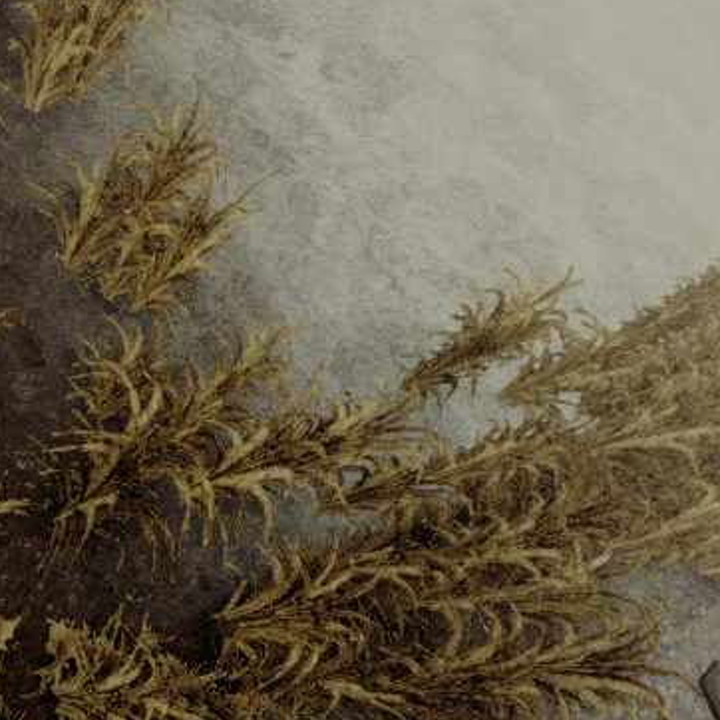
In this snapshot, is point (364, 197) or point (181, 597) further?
point (364, 197)

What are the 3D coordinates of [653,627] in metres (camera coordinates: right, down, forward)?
(1.85, 1.71, 4.51)

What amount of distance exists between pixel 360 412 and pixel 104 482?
175cm

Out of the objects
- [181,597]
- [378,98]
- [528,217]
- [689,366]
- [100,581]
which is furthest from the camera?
[528,217]

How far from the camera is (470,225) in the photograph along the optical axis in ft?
28.6

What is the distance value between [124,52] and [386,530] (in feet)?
17.2

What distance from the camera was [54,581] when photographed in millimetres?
4169

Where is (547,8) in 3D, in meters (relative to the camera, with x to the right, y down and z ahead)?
(3.71, -7.14, 13.09)

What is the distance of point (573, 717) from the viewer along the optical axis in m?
5.74

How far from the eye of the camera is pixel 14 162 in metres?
4.97

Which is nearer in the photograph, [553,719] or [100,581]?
[100,581]

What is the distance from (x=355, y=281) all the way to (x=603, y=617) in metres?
3.81

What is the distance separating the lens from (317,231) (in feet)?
22.6

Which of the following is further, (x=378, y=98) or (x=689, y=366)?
(x=378, y=98)

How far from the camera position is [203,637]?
463 centimetres

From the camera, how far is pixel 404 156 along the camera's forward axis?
8.38m

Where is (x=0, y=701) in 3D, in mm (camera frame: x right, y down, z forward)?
(-2148, 2022, 3650)

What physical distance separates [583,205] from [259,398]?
7.44 metres

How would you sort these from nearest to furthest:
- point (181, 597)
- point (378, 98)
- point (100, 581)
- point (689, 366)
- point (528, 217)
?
point (100, 581)
point (181, 597)
point (689, 366)
point (378, 98)
point (528, 217)

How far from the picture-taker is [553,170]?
10.7 meters

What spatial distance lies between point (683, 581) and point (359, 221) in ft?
17.1

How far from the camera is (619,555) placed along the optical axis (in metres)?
6.86

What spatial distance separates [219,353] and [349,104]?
4481 millimetres
